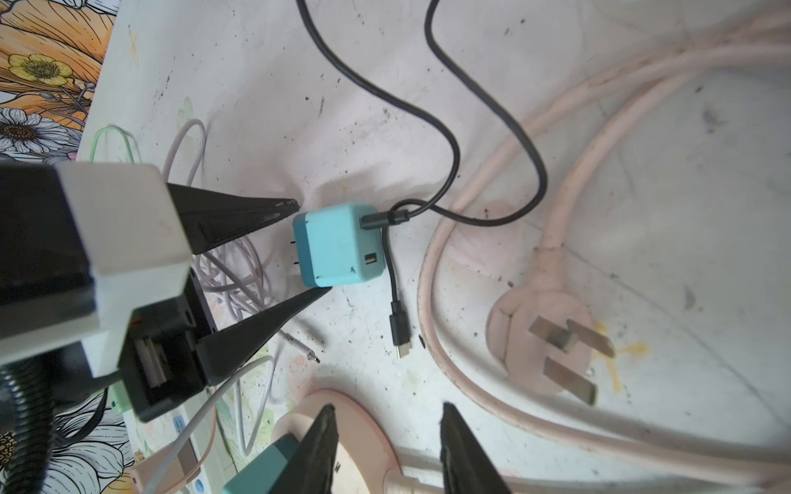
(1) Which side of the frame, right or left, would you cut away to lose the teal charger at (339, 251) while keeping the plug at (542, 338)?
A) right
B) left
Solution: B
(2) Which direction should the plug be nudged, right or left, to bring it sideways toward the teal charger in the picture?
A) right
B) left
Solution: B
(3) If the photo is trimmed a little at a time from the top, which of the teal charger or the plug gets cut off first?
A) the plug
B) the teal charger
Solution: B
(4) If a loop walks image rows from top to bottom, which of the plug or the teal charger does it hit last?
A) the plug
B) the teal charger
Solution: A
(5) Under the rule 'ignore the teal charger unless it is the nearer of it and the plug to the lens', is the teal charger ignored?
A) yes
B) no
Solution: A
